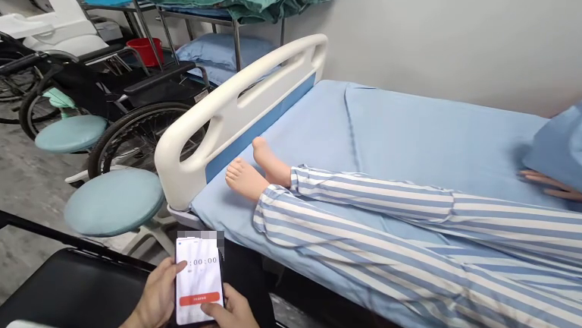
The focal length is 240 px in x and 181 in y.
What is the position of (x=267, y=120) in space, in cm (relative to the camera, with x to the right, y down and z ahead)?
(-7.3, -17.8, 71.7)

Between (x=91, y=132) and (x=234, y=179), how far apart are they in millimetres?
823

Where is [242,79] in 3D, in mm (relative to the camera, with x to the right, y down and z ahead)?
(-105, -244, 488)

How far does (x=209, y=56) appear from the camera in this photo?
4.090ft

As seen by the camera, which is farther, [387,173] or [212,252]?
[387,173]

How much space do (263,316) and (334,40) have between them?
1.59 metres

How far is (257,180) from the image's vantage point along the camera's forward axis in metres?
0.49

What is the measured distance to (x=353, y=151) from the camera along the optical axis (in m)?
0.74

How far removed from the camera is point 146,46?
1.42 metres

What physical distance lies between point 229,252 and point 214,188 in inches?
8.57

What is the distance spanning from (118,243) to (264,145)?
97.3 centimetres

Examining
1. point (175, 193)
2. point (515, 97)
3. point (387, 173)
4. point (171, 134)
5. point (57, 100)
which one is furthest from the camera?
point (515, 97)

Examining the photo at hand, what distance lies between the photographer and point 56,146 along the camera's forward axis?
0.76 metres

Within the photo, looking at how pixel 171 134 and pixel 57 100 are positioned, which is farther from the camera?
pixel 57 100

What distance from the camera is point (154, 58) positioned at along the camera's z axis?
56.71 inches

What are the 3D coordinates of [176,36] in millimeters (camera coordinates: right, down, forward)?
(-834, -1236, 1524)

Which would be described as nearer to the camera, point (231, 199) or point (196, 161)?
point (196, 161)

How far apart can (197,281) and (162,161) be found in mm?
272

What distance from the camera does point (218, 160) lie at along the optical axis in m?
0.56

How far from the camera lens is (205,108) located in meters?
0.42

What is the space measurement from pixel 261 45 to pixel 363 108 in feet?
3.01

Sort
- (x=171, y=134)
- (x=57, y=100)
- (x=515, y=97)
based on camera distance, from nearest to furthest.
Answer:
1. (x=171, y=134)
2. (x=57, y=100)
3. (x=515, y=97)

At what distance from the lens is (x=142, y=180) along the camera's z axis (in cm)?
67.5
